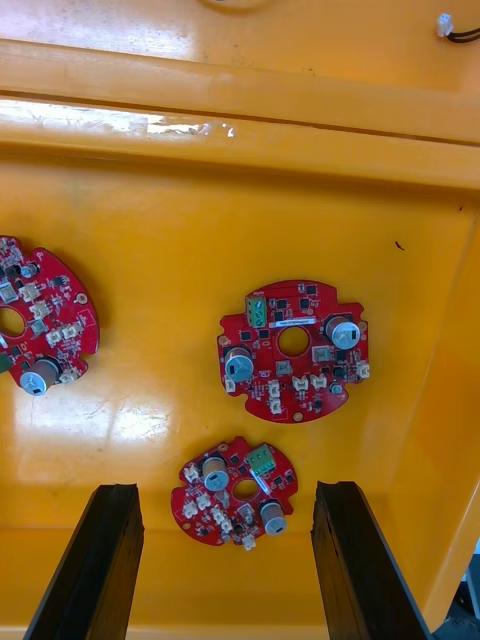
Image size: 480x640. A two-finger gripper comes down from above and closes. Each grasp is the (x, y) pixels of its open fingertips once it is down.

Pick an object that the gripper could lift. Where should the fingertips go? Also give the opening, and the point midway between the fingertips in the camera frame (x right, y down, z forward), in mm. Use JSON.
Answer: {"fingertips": [[229, 410], [259, 283]], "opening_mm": 88, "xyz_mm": [8, 25, 240]}

